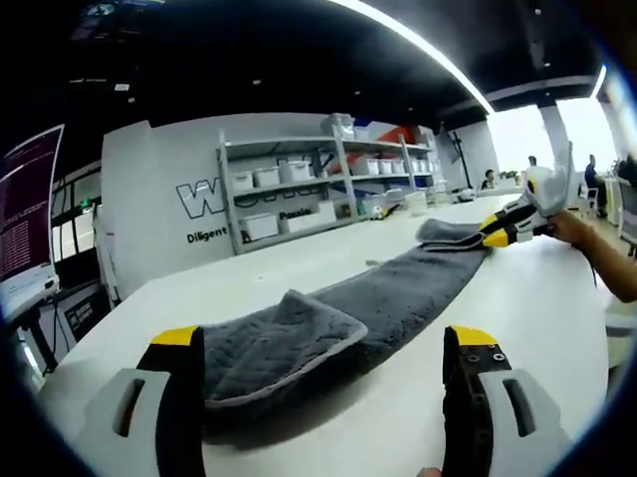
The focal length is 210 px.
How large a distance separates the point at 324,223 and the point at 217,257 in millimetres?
1473

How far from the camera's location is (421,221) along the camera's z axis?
862mm

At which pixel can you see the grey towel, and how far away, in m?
[398, 294], 0.234 m

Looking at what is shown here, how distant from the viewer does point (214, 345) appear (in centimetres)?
18.6

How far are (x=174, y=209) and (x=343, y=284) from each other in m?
2.622

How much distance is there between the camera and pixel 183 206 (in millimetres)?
2203

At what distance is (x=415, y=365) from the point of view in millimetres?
129

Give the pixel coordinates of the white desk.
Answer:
(542, 298)

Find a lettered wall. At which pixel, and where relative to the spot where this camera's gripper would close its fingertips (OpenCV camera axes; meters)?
(159, 200), offset (-1.986, -0.504, 1.875)

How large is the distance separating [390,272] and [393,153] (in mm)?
4387

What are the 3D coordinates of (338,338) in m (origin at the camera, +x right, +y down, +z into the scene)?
(0.011, 0.067, 0.128)

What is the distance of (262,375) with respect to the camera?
0.125m

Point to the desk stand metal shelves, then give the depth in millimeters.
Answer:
(328, 179), 2610 millimeters

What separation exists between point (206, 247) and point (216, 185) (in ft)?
2.673

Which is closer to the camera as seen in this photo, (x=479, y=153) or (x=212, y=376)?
(x=212, y=376)

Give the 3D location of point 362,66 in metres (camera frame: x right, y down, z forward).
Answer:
(0.586, -2.466, 2.259)

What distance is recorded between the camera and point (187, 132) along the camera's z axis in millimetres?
2183

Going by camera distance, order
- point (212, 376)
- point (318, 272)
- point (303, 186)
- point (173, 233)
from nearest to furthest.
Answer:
point (212, 376) < point (318, 272) < point (173, 233) < point (303, 186)

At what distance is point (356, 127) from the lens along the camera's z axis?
299.7 cm

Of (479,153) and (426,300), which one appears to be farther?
(479,153)

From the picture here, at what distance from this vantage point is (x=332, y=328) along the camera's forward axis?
0.141 metres
